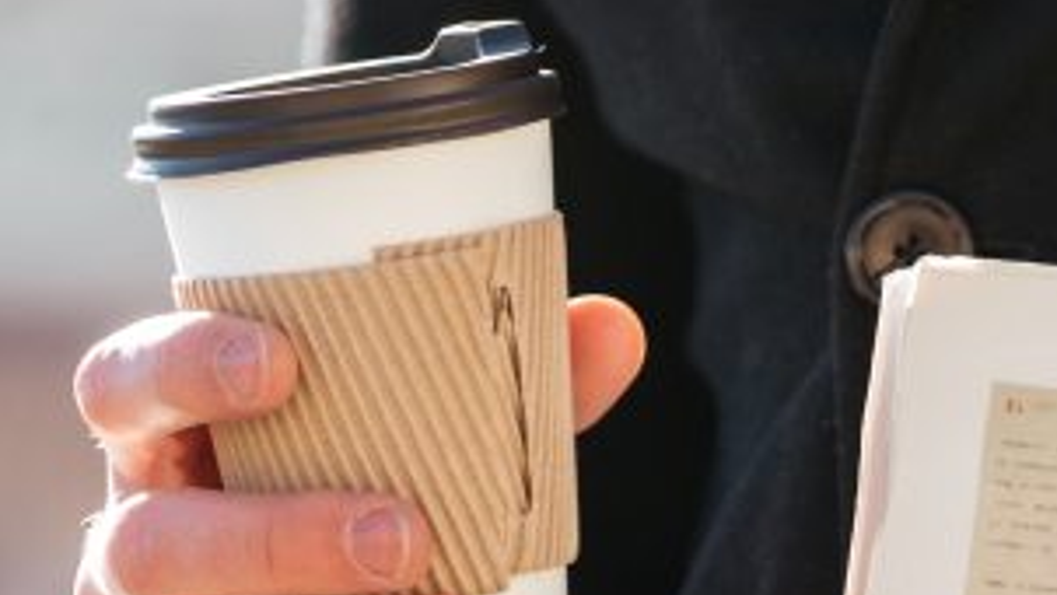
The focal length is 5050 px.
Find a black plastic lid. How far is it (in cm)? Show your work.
Location: (355, 106)
Edge pixels: (134, 145), (551, 71)
Span in the image = sqrt((551 - 134)**2 + (145 - 71)**2) = 424 px
Real span ~ 8.7 cm
Depth = focal length * real span / span in the image = 5050 * 8.7 / 424 = 103.6 cm
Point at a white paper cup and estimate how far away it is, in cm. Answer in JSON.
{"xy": [362, 204], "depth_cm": 104.6}
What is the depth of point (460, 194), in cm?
105.0
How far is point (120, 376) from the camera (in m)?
1.067
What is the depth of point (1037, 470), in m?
1.068
